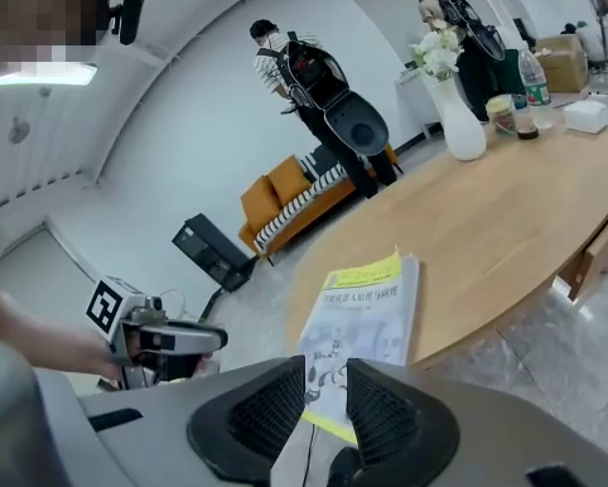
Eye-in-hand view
The depth of the point at x=322, y=130 is 1.2m.
The photo places the point at x=211, y=221 at a depth of 2.5m.
Of the point at x=472, y=131 and the point at x=276, y=382, the one farther from the camera is the point at x=472, y=131.
Along the camera's viewing axis, the point at x=225, y=293 is 2.8m out.
Looking through the camera, the point at x=244, y=247 is about 2.7m away.
Going straight from the point at x=276, y=382 to the point at x=367, y=255 covers 0.3m.
A string stretched from the point at x=472, y=131 to the point at x=211, y=221 would measure 2.7m.
From where the picture was taken, the point at x=367, y=255 is about 0.4m away.
